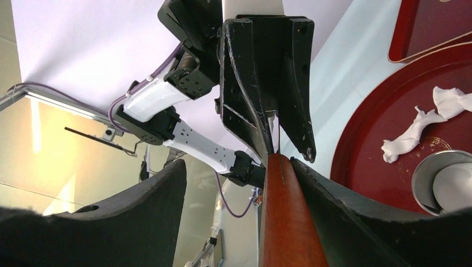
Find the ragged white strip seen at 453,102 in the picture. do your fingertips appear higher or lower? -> lower
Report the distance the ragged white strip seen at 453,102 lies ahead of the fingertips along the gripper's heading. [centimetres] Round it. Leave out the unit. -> 13
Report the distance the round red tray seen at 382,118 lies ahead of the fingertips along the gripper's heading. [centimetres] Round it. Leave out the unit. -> 19
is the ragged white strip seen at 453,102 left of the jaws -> nope
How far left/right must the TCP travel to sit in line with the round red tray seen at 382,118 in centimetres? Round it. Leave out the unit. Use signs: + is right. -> 24
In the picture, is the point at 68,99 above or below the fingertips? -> above
